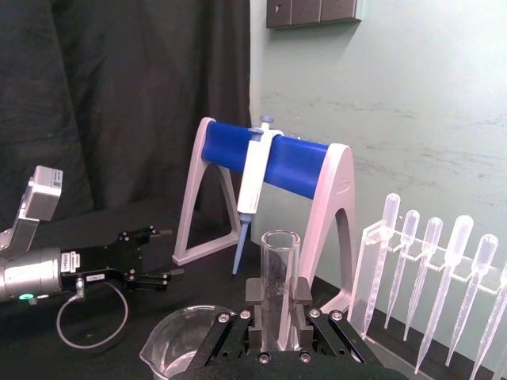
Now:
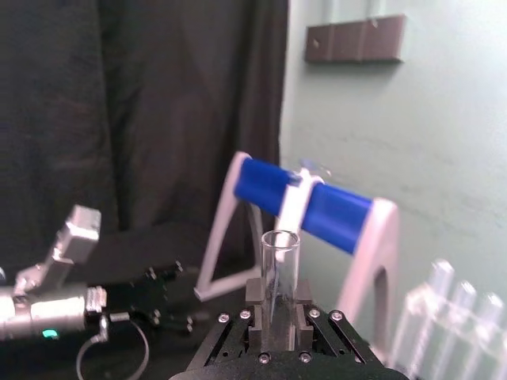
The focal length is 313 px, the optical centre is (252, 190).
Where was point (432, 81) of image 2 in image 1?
[388, 39]
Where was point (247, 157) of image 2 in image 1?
[212, 120]
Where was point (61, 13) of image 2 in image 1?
out of view
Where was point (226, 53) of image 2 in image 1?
[187, 23]
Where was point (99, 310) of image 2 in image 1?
[73, 271]
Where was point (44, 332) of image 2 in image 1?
[21, 296]
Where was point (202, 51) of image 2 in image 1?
[162, 22]
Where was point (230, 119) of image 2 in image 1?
[197, 92]
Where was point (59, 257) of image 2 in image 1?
[24, 216]
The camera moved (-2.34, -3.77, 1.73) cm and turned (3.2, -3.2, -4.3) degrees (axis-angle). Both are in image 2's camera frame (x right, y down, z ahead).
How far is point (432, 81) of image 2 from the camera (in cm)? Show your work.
Same point in image 1: (388, 39)
Lens distortion: small
Without the rotation = (388, 39) rotated by (-3.2, 3.2, 4.3) degrees = (416, 67)
Parallax in x = 416 - 432 = -16 px
Pixels from centre = 416 - 252 = 164 px
Depth = (focal length × move right - pixels from centre × move ahead) / parallax = (313 × (-2.34) - 164 × 1.73) / (-16) = (-732.42 - 283.72) / (-16) = -1016.14 / (-16) = 63.5 cm
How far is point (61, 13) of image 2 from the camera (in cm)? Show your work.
Same point in image 1: out of view, so can't triangulate
Depth ≈ 58.1 cm
